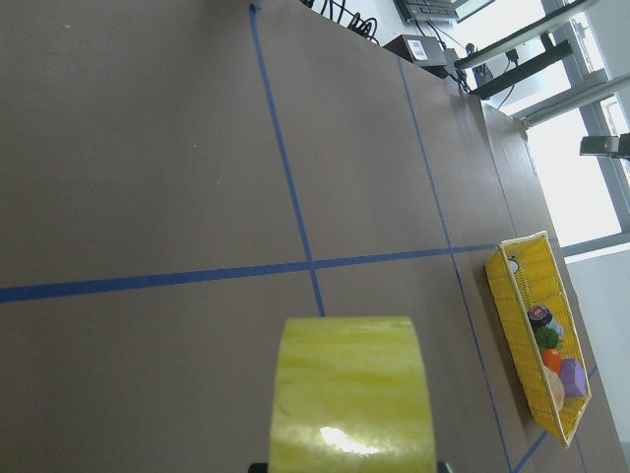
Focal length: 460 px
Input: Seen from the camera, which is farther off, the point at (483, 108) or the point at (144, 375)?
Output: The point at (483, 108).
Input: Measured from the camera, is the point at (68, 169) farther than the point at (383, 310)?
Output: No.
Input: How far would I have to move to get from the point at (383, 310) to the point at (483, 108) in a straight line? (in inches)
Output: 32.3 in.
